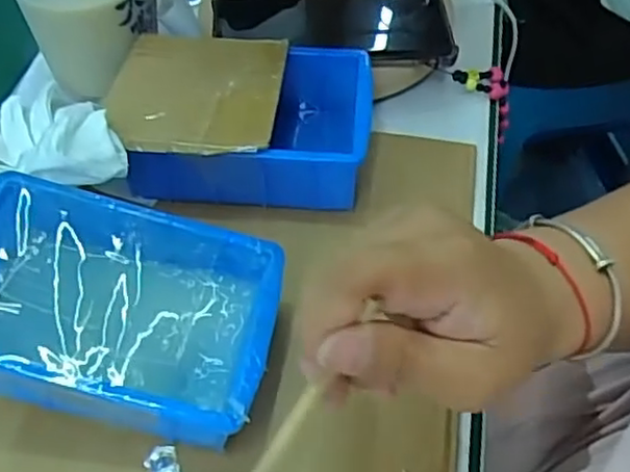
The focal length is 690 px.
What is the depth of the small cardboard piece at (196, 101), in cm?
40.2
